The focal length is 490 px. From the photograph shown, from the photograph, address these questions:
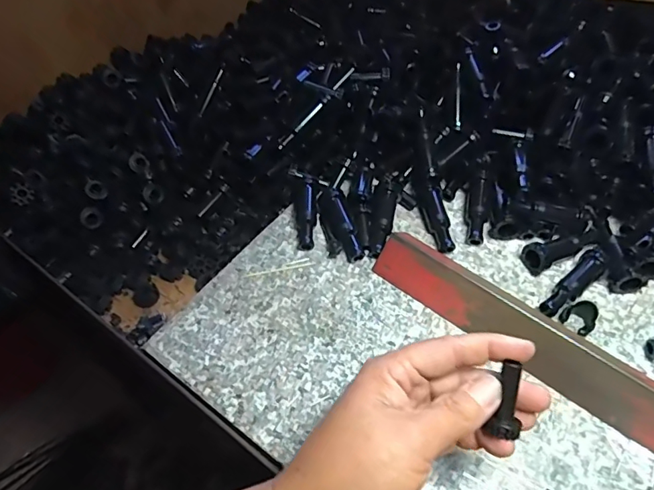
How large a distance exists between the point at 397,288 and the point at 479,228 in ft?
0.30

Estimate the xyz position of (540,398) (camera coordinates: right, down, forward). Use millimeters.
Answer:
(111, 80, 252)

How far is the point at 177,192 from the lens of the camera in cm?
44.8

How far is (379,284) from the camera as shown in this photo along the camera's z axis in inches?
15.29

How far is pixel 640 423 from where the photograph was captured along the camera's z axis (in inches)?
12.48

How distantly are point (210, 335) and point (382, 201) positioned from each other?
17.9 centimetres

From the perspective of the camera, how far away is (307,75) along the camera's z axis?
487 mm

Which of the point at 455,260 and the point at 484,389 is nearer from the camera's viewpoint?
the point at 484,389

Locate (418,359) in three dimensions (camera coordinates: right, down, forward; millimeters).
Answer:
(47, 58, 248)

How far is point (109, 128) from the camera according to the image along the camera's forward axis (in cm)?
44.9

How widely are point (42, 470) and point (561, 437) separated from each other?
1.13 m

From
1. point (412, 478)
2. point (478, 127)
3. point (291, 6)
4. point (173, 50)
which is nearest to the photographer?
point (412, 478)

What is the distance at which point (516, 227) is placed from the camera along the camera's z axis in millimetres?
406

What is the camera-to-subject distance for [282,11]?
0.64m

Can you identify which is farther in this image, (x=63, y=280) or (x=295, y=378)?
(x=63, y=280)

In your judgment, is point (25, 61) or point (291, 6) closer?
point (25, 61)

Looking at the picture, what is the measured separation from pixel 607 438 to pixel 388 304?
169mm

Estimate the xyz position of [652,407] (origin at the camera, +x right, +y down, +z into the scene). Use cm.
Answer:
(21.1, 10.6, 31.5)

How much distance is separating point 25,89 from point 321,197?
0.31 metres

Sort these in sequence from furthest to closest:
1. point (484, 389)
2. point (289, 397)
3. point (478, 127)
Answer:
point (478, 127), point (289, 397), point (484, 389)

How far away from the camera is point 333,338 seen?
361 mm

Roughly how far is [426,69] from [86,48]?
1.142 feet

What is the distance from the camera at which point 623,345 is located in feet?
1.18
